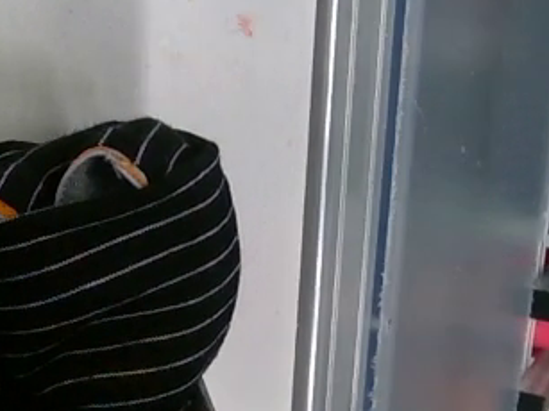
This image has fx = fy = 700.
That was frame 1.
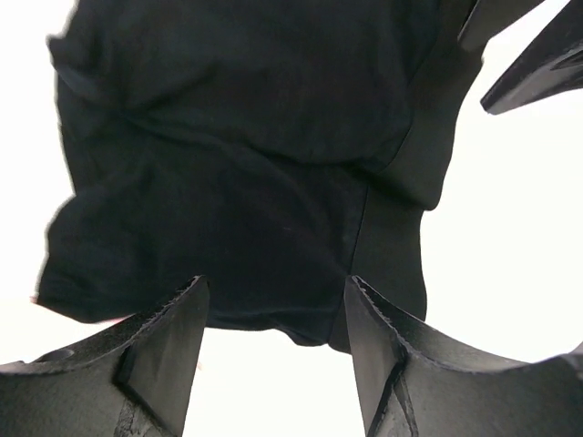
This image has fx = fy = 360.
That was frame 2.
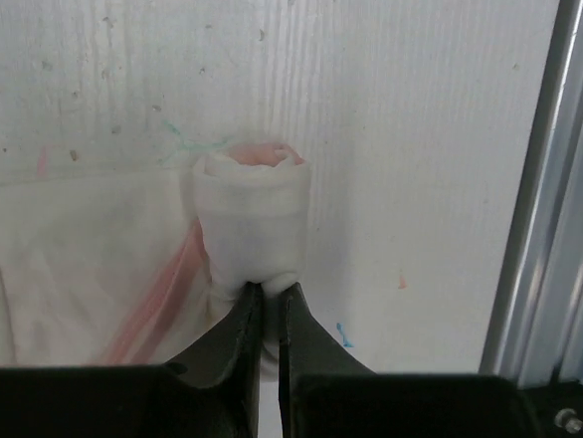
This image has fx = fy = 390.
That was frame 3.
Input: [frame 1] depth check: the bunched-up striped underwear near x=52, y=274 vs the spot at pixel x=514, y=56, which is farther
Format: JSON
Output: {"estimate": "spot at pixel x=514, y=56"}
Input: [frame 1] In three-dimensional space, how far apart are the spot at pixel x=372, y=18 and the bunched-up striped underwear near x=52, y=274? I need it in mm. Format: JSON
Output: {"estimate_mm": 211}
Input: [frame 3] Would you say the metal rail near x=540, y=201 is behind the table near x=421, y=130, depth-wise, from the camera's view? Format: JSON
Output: {"estimate": true}
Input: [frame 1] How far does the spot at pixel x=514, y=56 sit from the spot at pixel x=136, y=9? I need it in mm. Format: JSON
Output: {"estimate_mm": 399}
